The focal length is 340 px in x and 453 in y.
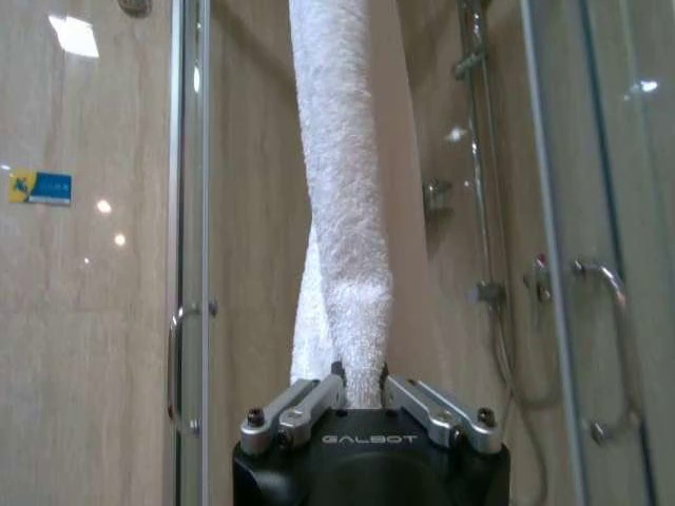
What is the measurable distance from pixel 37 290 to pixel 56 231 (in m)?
0.12

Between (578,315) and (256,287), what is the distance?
2.807ft

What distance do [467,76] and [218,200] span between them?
0.82 m

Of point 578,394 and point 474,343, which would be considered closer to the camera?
point 578,394

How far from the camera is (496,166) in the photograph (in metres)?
0.99

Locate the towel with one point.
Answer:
[343,210]

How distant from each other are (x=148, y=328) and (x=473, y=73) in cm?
109.4

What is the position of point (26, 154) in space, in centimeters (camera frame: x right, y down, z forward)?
(-79.1, -19.8, 85.9)

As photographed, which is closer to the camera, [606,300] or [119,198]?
[606,300]

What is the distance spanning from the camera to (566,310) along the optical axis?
383 mm

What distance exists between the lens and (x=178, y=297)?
2.029 ft

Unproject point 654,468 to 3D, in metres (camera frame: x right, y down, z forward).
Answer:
(0.342, 0.171, 0.372)

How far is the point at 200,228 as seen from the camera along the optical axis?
0.58 meters

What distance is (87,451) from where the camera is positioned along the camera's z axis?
2.724 ft

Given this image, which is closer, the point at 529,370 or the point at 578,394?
the point at 578,394

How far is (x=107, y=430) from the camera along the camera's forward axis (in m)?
0.85

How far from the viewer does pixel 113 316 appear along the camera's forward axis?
0.89 metres

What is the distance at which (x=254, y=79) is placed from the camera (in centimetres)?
114.7
